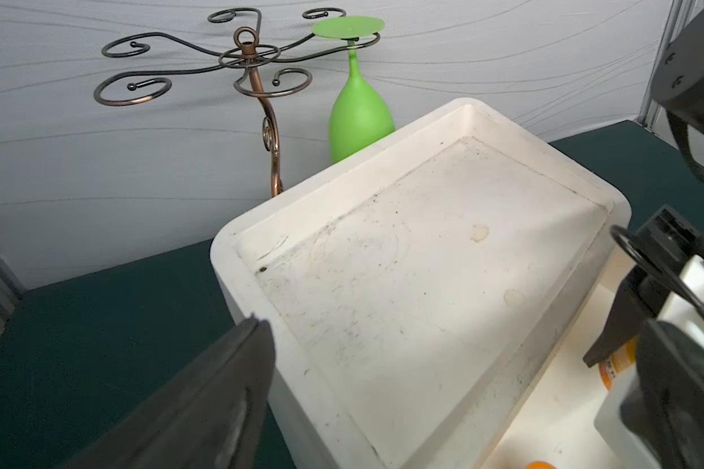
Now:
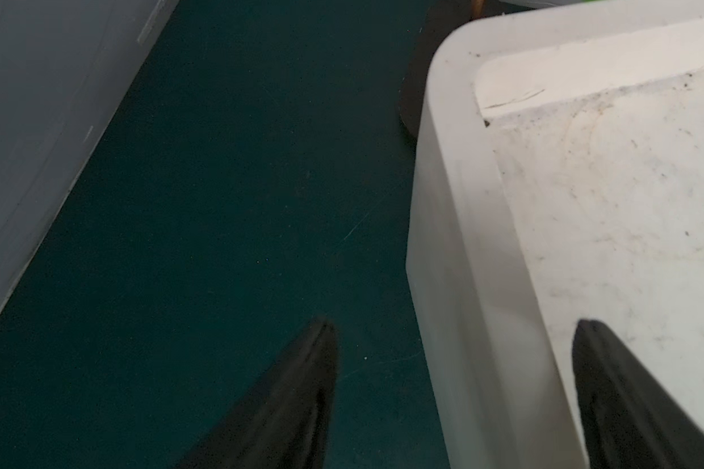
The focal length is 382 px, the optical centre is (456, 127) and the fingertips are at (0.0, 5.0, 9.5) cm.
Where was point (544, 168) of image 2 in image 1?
[300, 273]
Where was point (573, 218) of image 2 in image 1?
[319, 287]
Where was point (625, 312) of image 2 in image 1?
[351, 313]
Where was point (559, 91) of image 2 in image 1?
[299, 233]
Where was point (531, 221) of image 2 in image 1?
[296, 300]
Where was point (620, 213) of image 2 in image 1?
[344, 272]
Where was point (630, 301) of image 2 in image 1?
[353, 307]
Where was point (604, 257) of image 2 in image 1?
[338, 295]
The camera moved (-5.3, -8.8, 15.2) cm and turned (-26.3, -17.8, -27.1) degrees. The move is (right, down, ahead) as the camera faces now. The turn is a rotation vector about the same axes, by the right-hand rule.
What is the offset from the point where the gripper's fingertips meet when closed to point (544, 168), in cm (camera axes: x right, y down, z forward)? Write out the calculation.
Same point in image 1: (300, 273)
Lens distortion: small, but non-square pixels can throw off triangulation
Depth by eye ≈ 13.8 cm
Right of the camera = (x - centre x) × depth / focal length = (544 - 456) × 13.8 / 382 = 3.2 cm
Down from the camera = (y - centre y) × depth / focal length = (168 - 127) × 13.8 / 382 = 1.5 cm
Offset = (right, down, depth) - fingertips = (3.2, 1.5, 13.8) - (0.0, 5.0, 9.5) = (3.2, -3.5, 4.3) cm
Between the fingers? no
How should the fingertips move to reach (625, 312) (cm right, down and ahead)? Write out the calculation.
Same point in image 1: (351, 313)
Lens distortion: small
Corrected for the turn = (351, 313) rotated by (26.3, 17.8, 27.1) degrees = (449, 93)
Parallax in y = 93 - 312 = -219 px
Pixels from centre = 93 - 127 = -34 px
Depth = (focal length × move down - pixels from centre × move ahead) / parallax = (382 × (-8.8) - (-34) × 15.2) / (-219) = (-3361.6 - (-516.8)) / (-219) = -2844.8 / (-219) = 13.0 cm
Right of the camera ≈ 5.8 cm
Down from the camera ≈ 5.9 cm
Offset = (right, down, depth) - fingertips = (5.8, 5.9, 13.0) - (0.0, 5.0, 9.5) = (5.8, 0.9, 3.5) cm
Between the fingers? no
